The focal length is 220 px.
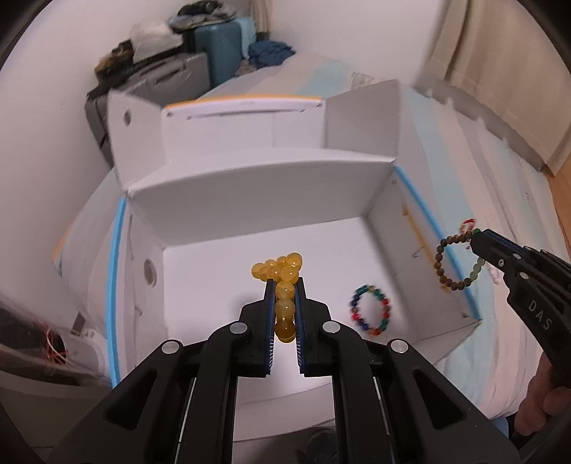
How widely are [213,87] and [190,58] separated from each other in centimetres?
20.4

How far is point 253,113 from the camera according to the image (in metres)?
0.394

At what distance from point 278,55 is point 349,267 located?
1060mm

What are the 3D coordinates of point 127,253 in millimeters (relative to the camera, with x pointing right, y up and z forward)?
(-156, -19, 177)

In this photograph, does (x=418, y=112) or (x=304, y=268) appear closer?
(x=304, y=268)

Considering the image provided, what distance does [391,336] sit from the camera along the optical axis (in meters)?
0.249

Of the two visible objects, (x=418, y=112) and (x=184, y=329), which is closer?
(x=184, y=329)

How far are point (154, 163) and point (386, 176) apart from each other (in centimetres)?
36.1

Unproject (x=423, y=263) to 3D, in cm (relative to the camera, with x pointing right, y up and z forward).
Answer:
(17.6, -3.7, 23.6)

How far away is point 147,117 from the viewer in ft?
0.864

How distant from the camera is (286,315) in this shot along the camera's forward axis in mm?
106

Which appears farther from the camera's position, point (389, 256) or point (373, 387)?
point (389, 256)

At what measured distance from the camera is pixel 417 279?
0.251 metres

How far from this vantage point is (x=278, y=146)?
0.440m

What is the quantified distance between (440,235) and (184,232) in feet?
1.050

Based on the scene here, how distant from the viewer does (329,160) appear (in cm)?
24.0

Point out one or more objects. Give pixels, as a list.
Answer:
- yellow amber-like bead bracelet (282, 271)
- multicoloured bead bracelet (371, 309)

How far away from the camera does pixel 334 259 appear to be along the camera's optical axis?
0.309 metres
